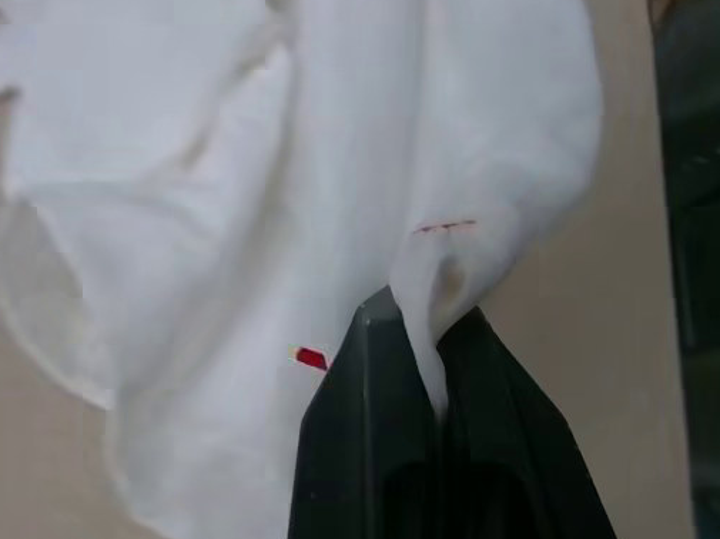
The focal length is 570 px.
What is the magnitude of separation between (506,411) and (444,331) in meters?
0.012

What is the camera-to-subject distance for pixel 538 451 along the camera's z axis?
0.062 m

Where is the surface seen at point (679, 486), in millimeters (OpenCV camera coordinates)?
(96, 65, 166)

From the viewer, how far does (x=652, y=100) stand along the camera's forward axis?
199 mm

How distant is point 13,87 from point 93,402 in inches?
4.85

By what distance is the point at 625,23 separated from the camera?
0.690 feet

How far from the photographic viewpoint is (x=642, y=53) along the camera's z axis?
0.206 m

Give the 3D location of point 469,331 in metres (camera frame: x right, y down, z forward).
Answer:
(0.014, 0.008, 0.071)

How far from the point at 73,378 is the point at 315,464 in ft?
0.443

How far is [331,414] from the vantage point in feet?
0.205

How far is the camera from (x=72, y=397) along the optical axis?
0.167m

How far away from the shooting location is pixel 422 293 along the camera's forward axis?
71mm

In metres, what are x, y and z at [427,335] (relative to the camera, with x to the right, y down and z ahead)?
(0.008, 0.008, 0.069)

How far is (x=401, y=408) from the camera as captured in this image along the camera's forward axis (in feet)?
0.204

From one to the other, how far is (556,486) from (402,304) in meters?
0.027

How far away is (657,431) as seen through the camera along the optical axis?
0.560 ft
